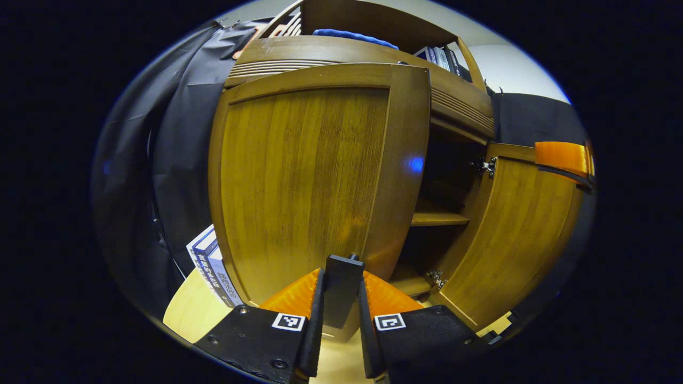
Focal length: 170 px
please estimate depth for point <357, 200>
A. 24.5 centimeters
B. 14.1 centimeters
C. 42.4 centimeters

B. 14.1 centimeters

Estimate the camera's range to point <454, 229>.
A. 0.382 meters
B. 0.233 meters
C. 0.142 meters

A. 0.382 meters

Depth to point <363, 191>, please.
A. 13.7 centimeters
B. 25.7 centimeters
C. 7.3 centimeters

A. 13.7 centimeters

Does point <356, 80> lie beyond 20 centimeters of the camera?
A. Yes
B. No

B. No

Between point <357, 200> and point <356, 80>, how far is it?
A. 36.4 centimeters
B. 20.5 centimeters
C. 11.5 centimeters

C. 11.5 centimeters

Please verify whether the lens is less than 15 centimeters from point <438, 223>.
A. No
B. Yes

A. No

